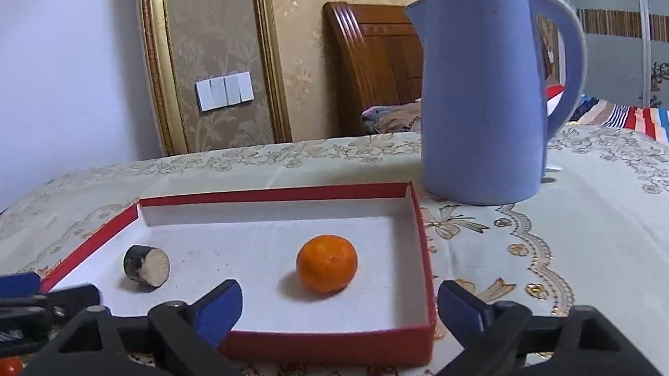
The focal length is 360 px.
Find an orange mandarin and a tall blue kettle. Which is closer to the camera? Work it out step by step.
Orange mandarin: at (326, 263), depth ≈ 24.6 cm
Tall blue kettle: at (488, 95), depth ≈ 33.0 cm
Depths: 24.6 < 33.0
Answer: orange mandarin
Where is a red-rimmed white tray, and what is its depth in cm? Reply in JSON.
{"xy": [423, 257], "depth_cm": 23.5}
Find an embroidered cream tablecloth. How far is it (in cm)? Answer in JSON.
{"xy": [613, 239], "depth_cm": 25.9}
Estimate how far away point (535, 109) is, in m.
0.34
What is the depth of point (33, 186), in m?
0.78
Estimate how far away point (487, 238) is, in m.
0.30
